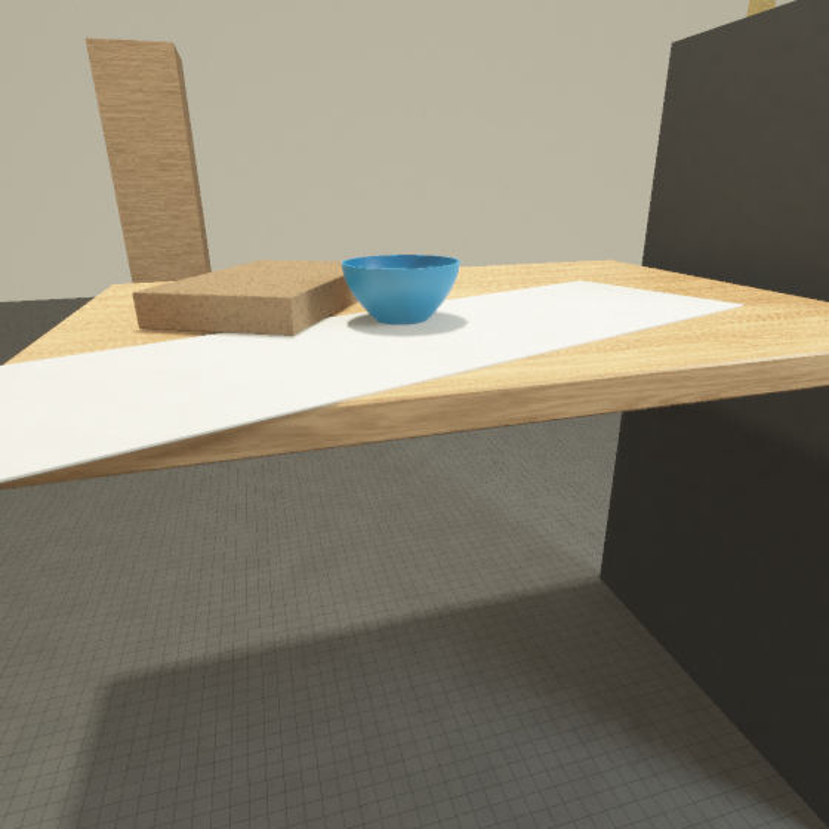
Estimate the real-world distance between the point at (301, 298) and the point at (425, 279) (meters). 0.11
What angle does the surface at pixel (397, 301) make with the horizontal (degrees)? 59
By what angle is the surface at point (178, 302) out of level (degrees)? 89
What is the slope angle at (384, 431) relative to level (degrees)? 89
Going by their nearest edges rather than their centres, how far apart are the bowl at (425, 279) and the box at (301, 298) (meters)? 0.02
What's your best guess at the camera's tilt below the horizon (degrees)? 22
